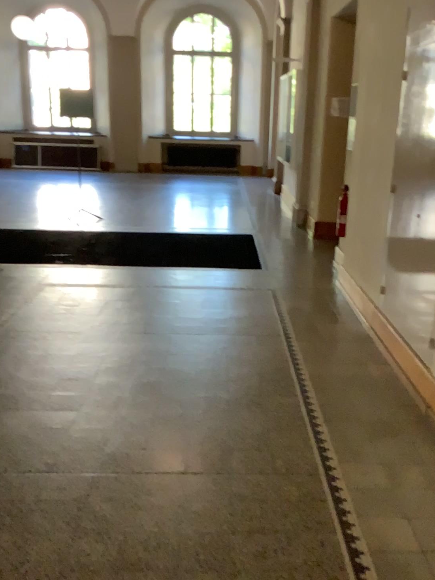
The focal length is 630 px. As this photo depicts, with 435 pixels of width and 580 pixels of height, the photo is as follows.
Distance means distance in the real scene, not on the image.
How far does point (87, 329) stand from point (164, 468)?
193 centimetres

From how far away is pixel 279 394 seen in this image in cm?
358

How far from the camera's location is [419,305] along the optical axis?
3.48 m

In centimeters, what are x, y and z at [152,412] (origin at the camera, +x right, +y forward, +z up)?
(-34, 333, -65)

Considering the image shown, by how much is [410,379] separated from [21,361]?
236 cm

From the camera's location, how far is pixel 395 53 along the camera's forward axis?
4.12 meters

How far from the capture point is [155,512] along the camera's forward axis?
249 centimetres

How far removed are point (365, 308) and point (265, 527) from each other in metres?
2.58

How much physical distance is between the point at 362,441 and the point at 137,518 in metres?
1.19

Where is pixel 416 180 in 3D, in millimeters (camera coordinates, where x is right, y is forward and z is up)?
(1155, 3610, 634)

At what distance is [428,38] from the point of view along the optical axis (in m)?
3.43

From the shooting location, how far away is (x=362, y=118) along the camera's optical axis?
4.65 metres

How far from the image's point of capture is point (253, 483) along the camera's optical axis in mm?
2696

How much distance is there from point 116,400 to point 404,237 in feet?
6.39

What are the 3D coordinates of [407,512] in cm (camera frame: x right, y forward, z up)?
(76, 250, -90)

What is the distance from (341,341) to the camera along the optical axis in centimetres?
443

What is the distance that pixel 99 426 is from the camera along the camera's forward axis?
3.15m
